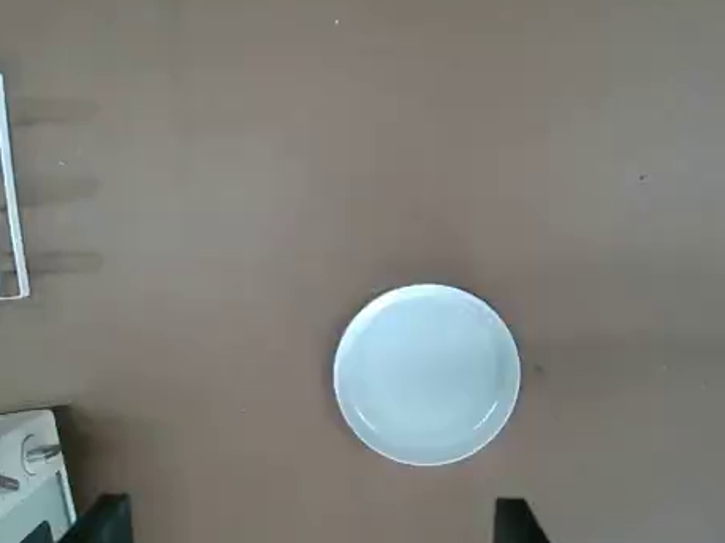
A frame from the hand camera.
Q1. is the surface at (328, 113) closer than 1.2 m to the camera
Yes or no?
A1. yes

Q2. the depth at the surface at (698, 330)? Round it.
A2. That's 0.62 m.

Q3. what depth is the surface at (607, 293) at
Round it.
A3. I'd estimate 0.62 m.

